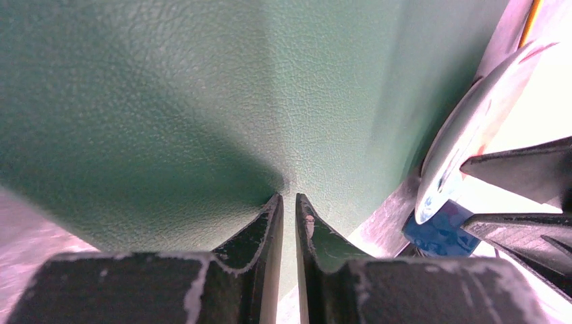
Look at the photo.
Q: Which has the lower depth value, the spot at x=75, y=139 or the spot at x=278, y=152?
A: The spot at x=75, y=139.
Q: What's the range from the camera to the spot at x=478, y=76? (in meters)
A: 0.285 m.
Q: How much distance separates the camera from the spot at x=114, y=86? (in meters)
A: 0.073 m.
Q: What's farther from the viewpoint: the spot at x=544, y=247 or the spot at x=316, y=97?
A: The spot at x=544, y=247.
Q: What's the z-distance of the spot at x=308, y=103 from the camera? (in meters)
A: 0.130 m.
